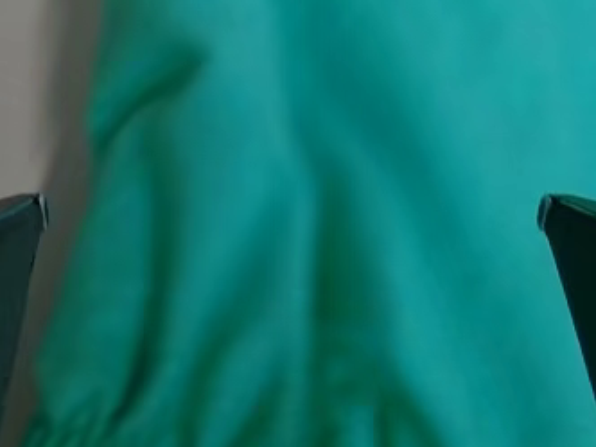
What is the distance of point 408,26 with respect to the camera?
6.15 inches

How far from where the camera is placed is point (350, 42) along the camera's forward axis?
0.150 meters

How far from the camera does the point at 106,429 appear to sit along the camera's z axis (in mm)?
113

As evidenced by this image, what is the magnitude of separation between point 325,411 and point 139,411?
3.3 centimetres

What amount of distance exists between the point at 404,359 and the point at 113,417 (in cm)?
5.3

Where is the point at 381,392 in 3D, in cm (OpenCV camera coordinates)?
(1.5, 3.0, 13.1)

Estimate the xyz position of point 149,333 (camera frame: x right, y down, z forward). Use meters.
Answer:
(-0.025, 0.018, 0.119)

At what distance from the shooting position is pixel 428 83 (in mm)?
155

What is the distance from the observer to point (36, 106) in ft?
0.503

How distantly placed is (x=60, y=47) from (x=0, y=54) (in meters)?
0.014

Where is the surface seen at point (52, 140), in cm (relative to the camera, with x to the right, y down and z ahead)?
(-5.4, -1.8, 14.9)

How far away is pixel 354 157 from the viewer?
14.4cm

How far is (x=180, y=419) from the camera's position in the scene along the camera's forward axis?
0.385 feet

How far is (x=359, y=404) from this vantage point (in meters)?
0.130

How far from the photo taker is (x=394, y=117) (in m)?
0.149
